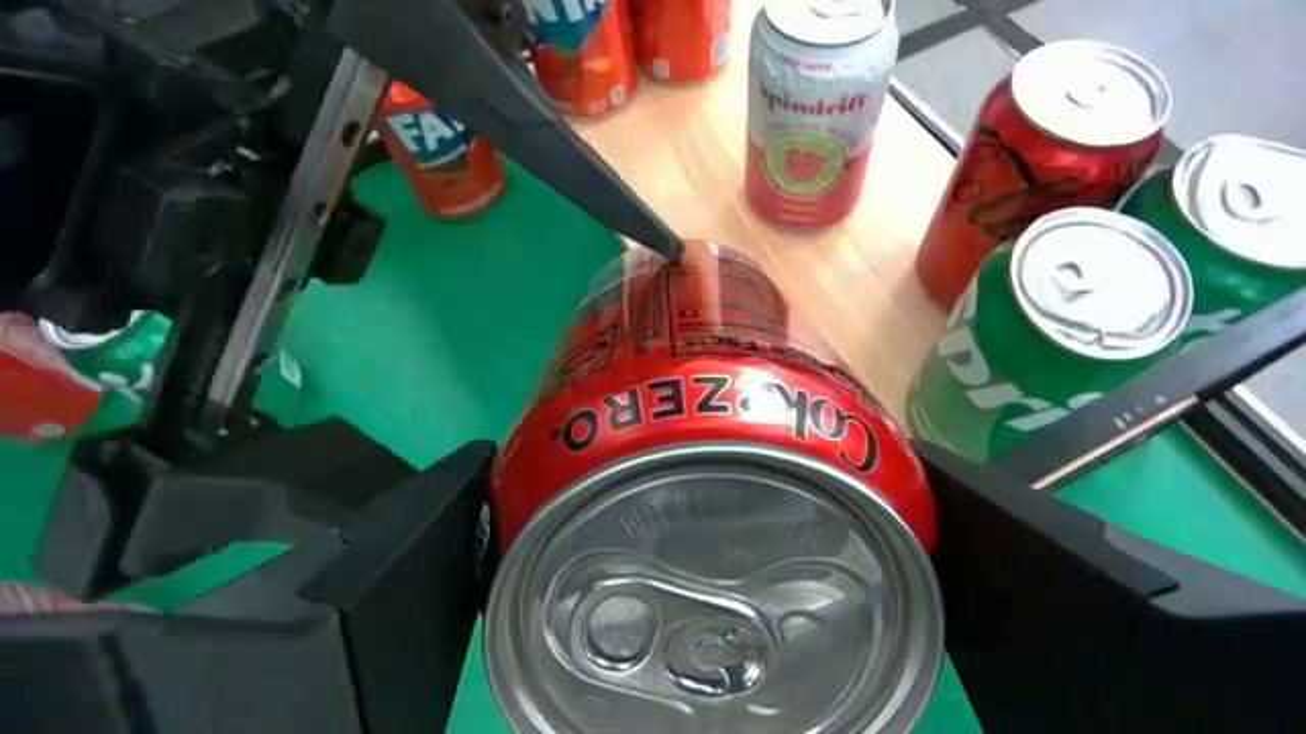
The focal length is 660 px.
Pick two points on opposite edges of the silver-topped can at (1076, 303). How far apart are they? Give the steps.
Actual span ~ 12.4 cm
Edges: (908, 408), (1172, 244)
Apparent span = sqrt((1172 - 908)**2 + (408 - 244)**2) = 311 px
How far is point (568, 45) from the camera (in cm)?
37.7
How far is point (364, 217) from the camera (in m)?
0.187
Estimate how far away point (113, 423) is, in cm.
41.6
